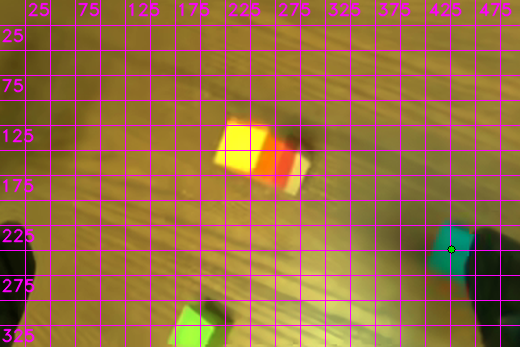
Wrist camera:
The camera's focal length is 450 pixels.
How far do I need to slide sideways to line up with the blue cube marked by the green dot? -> 10.8 centimeters to the right.
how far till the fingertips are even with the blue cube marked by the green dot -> Approximately 10.6 centimeters.
